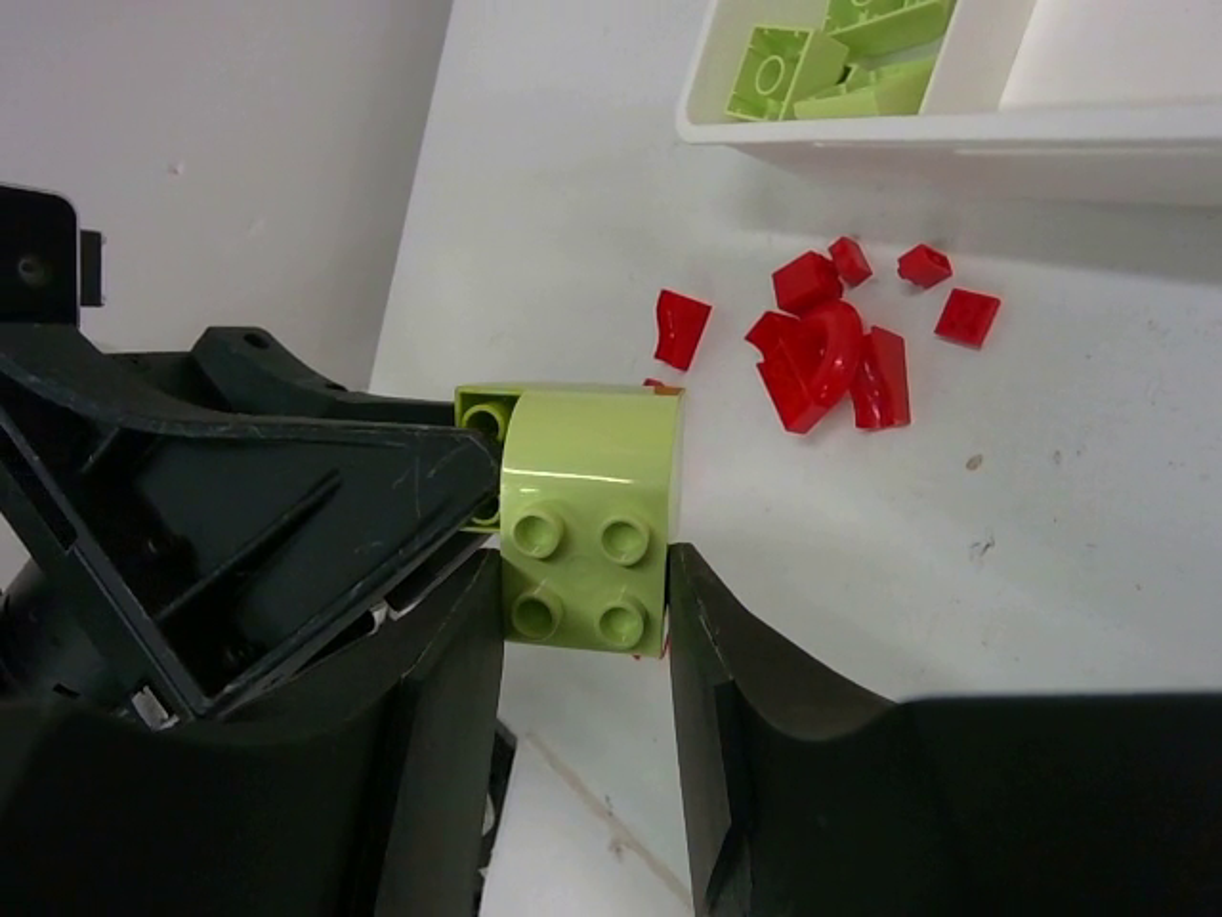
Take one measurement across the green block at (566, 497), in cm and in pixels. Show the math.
Physical span: about 5.1 cm
Endpoints: (563, 646), (569, 385)
Span in the image = sqrt((569 - 563)^2 + (646 - 385)^2) = 261 px
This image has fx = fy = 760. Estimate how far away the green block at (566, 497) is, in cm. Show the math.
Distance = focal length * physical span / span in the image = 760 * 5.1 / 261 = 14.9 cm
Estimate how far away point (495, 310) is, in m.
0.496
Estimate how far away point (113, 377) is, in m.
0.170
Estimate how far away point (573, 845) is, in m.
0.366
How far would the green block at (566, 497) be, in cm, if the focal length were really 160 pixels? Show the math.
Distance = focal length * physical span / span in the image = 160 * 5.1 / 261 = 3.1 cm
